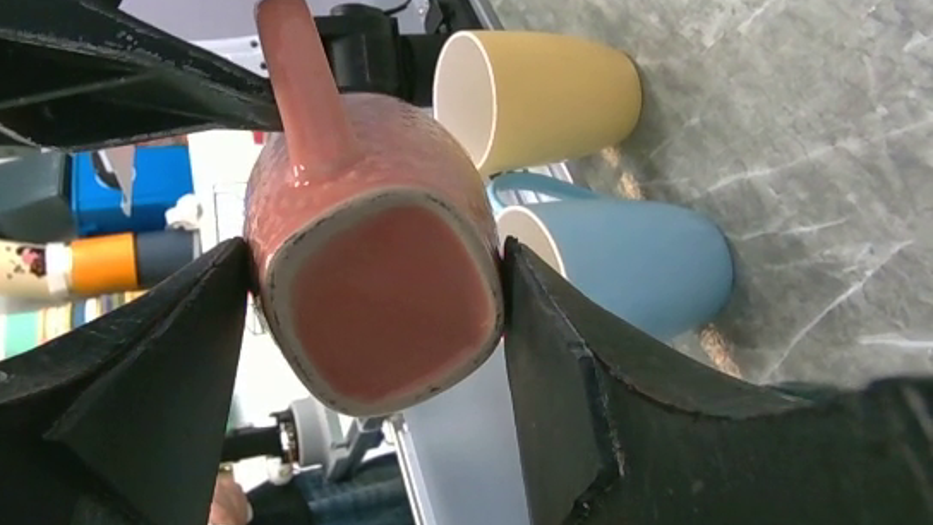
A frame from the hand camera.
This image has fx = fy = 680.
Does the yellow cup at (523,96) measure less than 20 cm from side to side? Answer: yes
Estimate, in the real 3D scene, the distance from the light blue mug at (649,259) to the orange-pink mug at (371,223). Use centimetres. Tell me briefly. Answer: Estimated: 22.9 cm.
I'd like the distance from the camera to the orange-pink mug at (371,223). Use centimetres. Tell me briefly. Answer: Somewhere near 12.4 cm.
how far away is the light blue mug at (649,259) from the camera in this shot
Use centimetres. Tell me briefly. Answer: Close to 31.4 cm.
